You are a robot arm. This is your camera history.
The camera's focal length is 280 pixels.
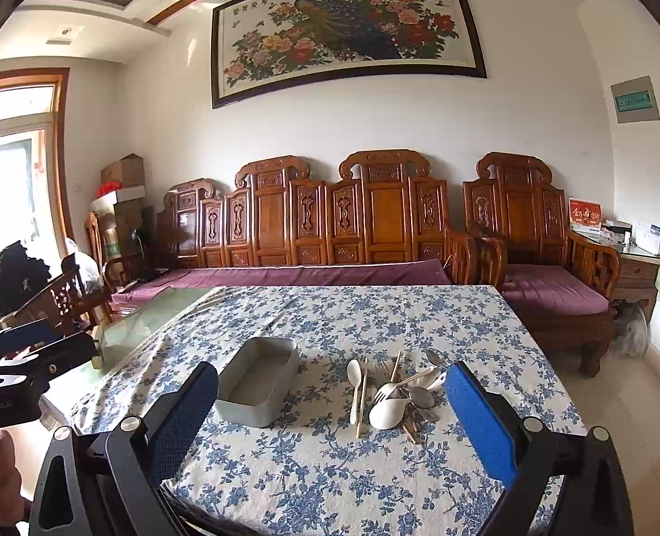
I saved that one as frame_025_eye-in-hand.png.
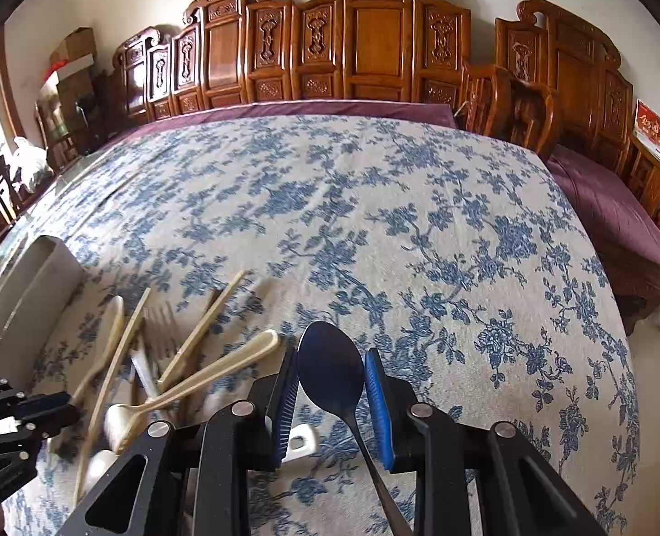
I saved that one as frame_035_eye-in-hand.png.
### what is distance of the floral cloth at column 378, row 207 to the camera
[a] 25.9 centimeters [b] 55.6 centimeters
[a]

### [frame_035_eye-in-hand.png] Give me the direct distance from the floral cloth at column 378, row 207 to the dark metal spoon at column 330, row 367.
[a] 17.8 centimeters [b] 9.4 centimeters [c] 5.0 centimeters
[a]

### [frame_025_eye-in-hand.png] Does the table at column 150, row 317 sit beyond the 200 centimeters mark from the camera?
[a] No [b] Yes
[a]

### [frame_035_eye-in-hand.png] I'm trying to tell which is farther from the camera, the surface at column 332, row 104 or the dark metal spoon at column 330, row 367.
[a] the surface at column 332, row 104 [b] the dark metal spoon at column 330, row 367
[a]

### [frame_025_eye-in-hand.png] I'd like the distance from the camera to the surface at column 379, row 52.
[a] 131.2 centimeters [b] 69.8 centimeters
[a]

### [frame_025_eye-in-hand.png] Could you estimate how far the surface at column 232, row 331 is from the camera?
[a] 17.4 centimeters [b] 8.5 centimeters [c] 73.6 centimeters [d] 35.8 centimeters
[c]

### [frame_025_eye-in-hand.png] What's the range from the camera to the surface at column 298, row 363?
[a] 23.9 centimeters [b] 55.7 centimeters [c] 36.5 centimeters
[b]

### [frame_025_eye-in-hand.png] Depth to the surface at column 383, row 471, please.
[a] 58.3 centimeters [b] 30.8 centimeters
[b]

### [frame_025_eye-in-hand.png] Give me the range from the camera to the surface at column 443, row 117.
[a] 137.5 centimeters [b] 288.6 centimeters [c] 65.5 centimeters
[a]

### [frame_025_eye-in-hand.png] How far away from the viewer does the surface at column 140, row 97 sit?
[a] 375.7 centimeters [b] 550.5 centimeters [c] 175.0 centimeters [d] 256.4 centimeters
[c]

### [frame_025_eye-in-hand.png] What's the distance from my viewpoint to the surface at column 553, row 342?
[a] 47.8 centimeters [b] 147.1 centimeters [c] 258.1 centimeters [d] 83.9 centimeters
[d]

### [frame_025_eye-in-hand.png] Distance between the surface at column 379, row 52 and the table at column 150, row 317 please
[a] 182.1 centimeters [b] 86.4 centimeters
[a]

